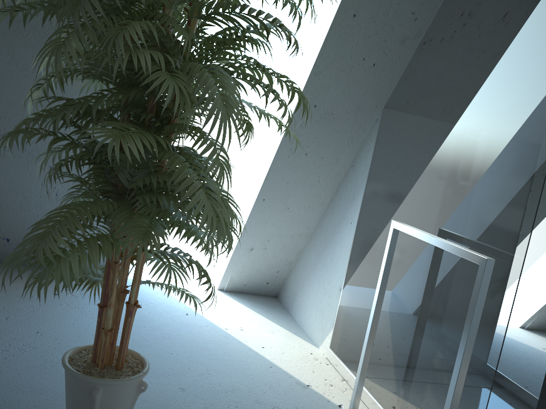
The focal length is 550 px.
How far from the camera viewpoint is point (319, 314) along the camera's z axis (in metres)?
3.21

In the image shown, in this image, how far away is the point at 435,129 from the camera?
2.35 metres

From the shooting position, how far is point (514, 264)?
5.88ft

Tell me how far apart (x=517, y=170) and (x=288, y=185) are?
5.02ft

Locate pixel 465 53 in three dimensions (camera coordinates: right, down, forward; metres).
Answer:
(0.77, -0.61, 2.24)

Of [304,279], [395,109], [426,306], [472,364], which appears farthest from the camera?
[304,279]

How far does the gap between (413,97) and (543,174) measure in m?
0.95

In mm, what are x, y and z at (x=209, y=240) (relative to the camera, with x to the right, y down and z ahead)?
(-181, 102, 1585)

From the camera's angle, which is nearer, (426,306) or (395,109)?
(426,306)

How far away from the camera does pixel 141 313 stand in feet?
10.1

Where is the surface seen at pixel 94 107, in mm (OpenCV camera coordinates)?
(-504, -274, 1552)

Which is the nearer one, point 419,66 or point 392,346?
point 392,346

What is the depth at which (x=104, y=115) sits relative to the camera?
1581mm

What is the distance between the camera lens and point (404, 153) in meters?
2.57

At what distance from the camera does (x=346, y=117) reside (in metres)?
2.89

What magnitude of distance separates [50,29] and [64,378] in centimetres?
148

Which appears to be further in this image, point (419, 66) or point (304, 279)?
point (304, 279)

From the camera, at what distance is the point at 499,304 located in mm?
1827

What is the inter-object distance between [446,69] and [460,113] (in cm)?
25

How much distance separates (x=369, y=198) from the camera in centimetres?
283

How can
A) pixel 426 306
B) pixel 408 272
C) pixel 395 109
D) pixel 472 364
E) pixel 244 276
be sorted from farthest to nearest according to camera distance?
pixel 244 276, pixel 395 109, pixel 408 272, pixel 426 306, pixel 472 364

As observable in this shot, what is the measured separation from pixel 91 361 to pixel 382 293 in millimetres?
1183

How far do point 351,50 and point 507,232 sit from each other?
119 centimetres
